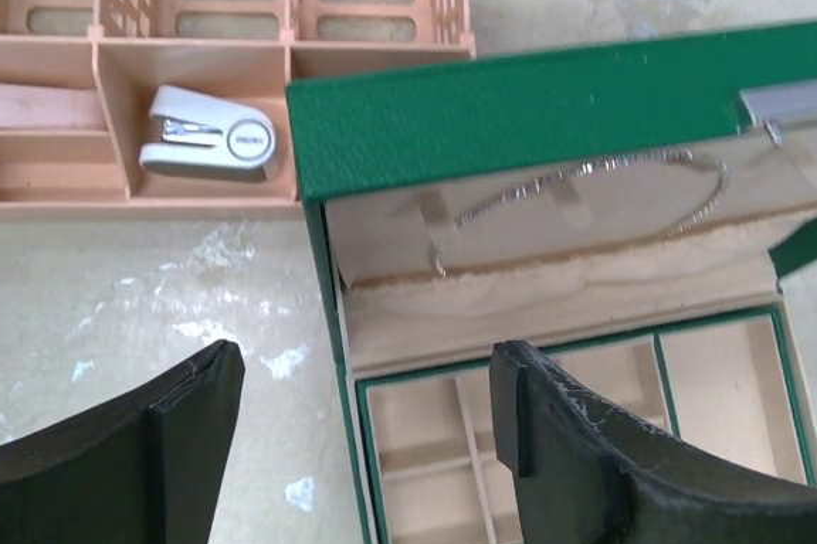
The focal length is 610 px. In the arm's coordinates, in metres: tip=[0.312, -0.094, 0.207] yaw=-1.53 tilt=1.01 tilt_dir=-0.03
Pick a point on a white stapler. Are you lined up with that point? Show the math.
White stapler: pixel (206, 132)
Where the gripper would land if it went straight down: (354, 355)
Offset right in the picture: about -0.073 m
Offset up in the picture: about 0.104 m
Picture right, in the arm's axes = (cos(yaw), sin(yaw)) = (cos(-1.53), sin(-1.53)) = (0.041, -0.999)
Picture up, in the arm's axes = (-sin(yaw), cos(yaw)) = (0.999, 0.041)
Move = offset right * picture right + offset up * picture up = -0.073 * (0.041, -0.999) + 0.104 * (0.999, 0.041) = (0.101, 0.077) m
Goal = tip + move = (0.312, -0.094) + (0.101, 0.077) = (0.413, -0.017) m
Length of the move = sqrt(0.101^2 + 0.077^2) = 0.127 m
Lined up (within 0.02 m)? 0.127 >= 0.02, so no
